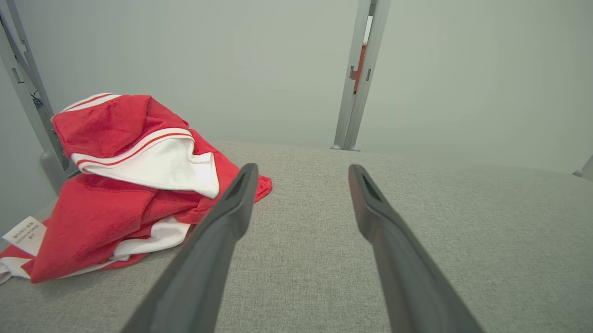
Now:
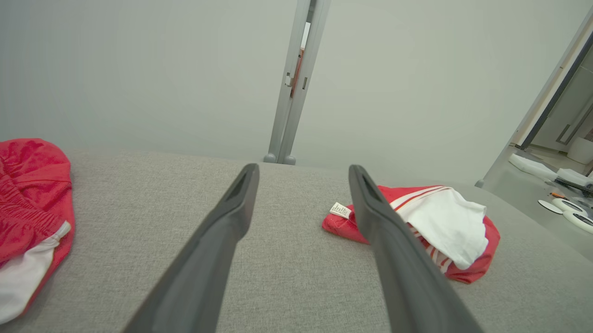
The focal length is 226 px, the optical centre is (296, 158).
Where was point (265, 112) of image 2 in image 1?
[330, 105]
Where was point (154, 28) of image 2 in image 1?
[236, 41]
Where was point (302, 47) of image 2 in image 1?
[364, 42]
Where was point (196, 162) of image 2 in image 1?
[279, 148]
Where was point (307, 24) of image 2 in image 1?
[370, 18]
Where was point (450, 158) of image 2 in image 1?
[539, 145]
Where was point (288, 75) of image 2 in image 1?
[352, 68]
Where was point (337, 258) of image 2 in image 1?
[410, 224]
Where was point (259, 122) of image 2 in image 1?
[325, 115]
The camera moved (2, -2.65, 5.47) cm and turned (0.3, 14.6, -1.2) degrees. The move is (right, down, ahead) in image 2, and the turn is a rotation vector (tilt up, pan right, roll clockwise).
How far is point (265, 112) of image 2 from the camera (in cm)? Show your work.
In image 1: (330, 105)
Lens distortion: small
Without the rotation = (330, 105) rotated by (-0.3, -14.6, 1.2) degrees = (273, 107)
Disparity in x = 273 - 265 = 8 px, too small to triangulate
Estimated depth ≈ 68.5 cm
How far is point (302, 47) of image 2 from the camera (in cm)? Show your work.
In image 1: (364, 42)
Lens distortion: small
Without the rotation = (364, 42) rotated by (-0.3, -14.6, 1.2) degrees = (307, 49)
Disparity in x = 307 - 302 = 5 px, too small to triangulate
Estimated depth ≈ 63.0 cm
